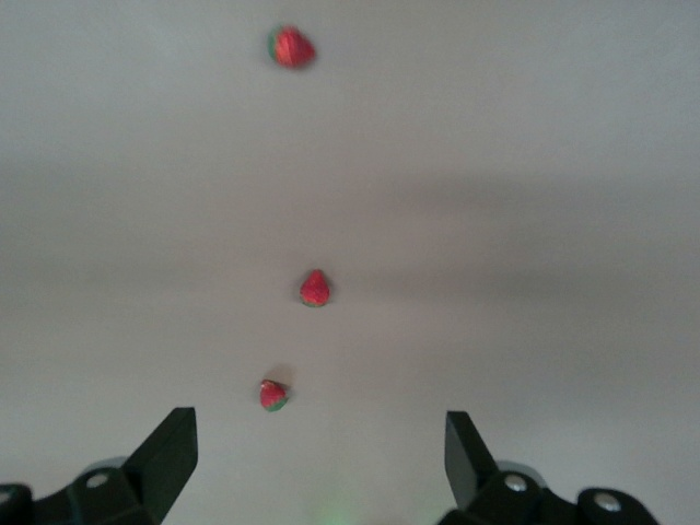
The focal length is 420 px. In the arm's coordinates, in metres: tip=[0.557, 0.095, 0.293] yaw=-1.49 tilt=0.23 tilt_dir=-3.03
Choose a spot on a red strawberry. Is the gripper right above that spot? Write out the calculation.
Red strawberry: at (314, 292)
Going straight down, the gripper lands at: (336, 226)
Offset right in the picture ≈ -0.025 m
Offset up in the picture ≈ -0.067 m
Picture right, in the arm's axes = (cos(yaw), sin(yaw)) = (cos(-1.49), sin(-1.49)) = (0.081, -0.997)
Picture up, in the arm's axes = (-sin(yaw), cos(yaw)) = (0.997, 0.081)
Move = offset right × picture right + offset up × picture up = -0.025 × (0.081, -0.997) + (-0.067) × (0.997, 0.081) = (-0.069, 0.019) m
New position = tip + move = (0.557, 0.095) + (-0.069, 0.019) = (0.488, 0.114) m
Distance to move = √((-0.069)² + 0.019²) = 0.072 m
Lined up (within 0.02 m)? 0.072 ≥ 0.02, so no
